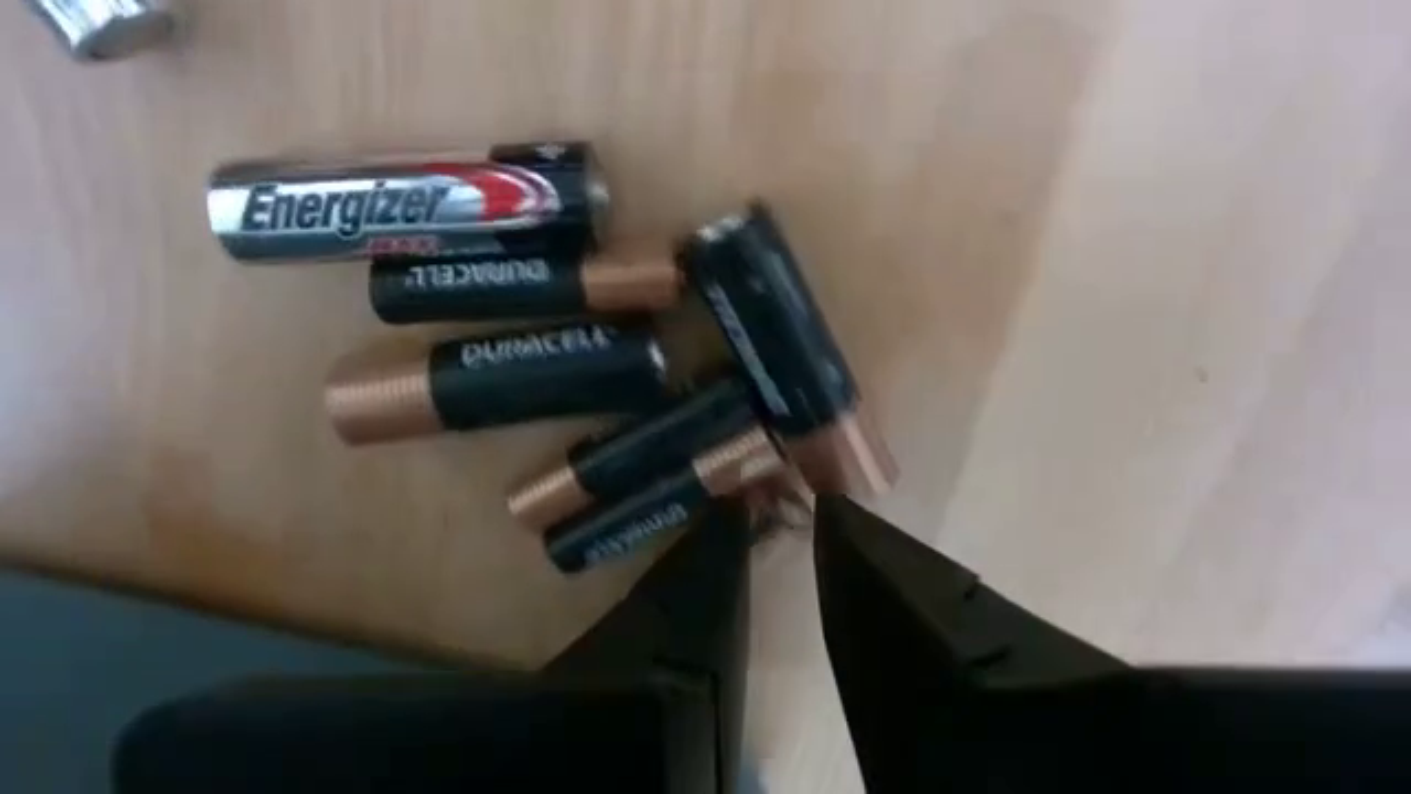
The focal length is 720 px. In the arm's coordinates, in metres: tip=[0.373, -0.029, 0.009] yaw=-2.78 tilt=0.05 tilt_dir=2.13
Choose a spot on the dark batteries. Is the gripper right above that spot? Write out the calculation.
Dark batteries: pixel (761, 466)
Going straight down, the gripper lands at: (777, 504)
Error right in the image ~ -0.002 m
Error up in the image ~ 0.008 m
Image right, in the arm's axes = (cos(yaw), sin(yaw)) = (cos(-2.78), sin(-2.78)) = (-0.935, -0.354)
Image up, in the arm's axes = (-sin(yaw), cos(yaw)) = (0.354, -0.935)
Move = error right * image right + error up * image up = -0.002 * (-0.935, -0.354) + 0.008 * (0.354, -0.935) = (0.005, -0.007) m
New position = tip + move = (0.373, -0.029) + (0.005, -0.007) = (0.378, -0.036) m
Length of the move = sqrt(0.005**2 + (-0.007)**2) = 0.009 m
Lined up (within 0.02 m)? 0.009 < 0.02, so yes
